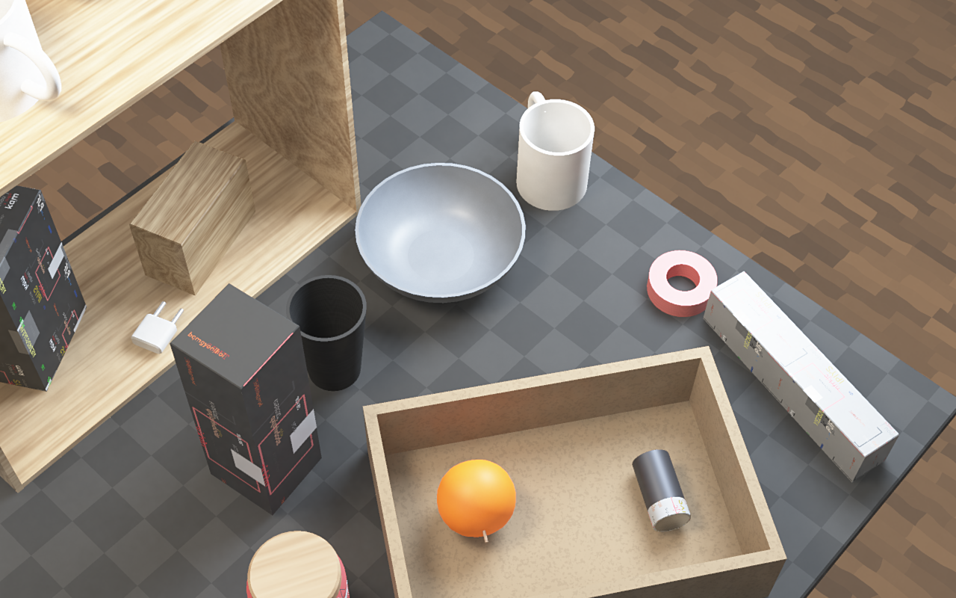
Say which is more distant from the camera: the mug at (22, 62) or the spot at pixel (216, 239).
spot at pixel (216, 239)

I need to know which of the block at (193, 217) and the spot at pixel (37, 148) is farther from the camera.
block at (193, 217)

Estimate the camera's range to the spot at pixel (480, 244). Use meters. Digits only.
1.30

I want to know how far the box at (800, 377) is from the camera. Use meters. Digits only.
1.17

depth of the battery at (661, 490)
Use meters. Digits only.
1.12

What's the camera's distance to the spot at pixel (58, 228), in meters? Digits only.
2.18

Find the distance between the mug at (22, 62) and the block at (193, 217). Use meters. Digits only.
0.30

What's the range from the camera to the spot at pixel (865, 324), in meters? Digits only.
2.10

